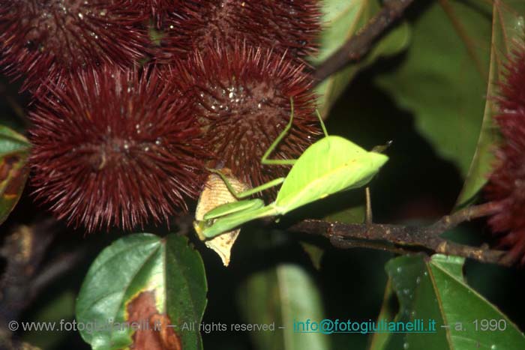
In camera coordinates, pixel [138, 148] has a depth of 0.246 m.
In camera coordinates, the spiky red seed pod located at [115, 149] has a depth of 0.243 m.
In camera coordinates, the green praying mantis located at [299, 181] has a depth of 0.249 m.
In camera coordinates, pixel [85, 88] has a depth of 0.245 m.
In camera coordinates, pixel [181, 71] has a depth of 0.257 m.
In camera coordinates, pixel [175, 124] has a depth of 0.249 m.
